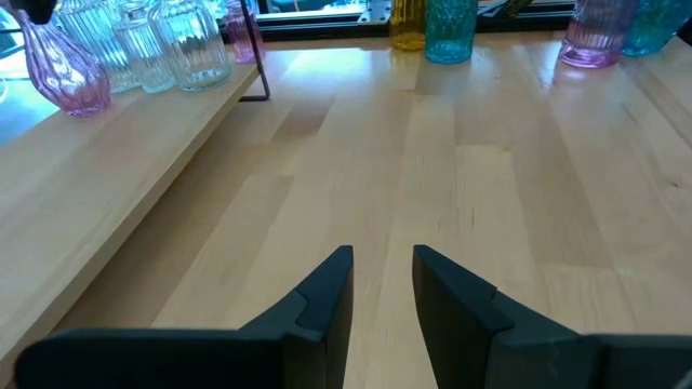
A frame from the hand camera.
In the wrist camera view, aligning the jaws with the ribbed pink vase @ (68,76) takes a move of 275 millimeters left and 52 millimeters up.
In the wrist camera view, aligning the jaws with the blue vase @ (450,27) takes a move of 115 millimeters right and 108 millimeters up.
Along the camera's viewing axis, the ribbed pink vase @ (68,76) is 326 millimeters out.
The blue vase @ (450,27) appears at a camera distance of 436 millimeters.
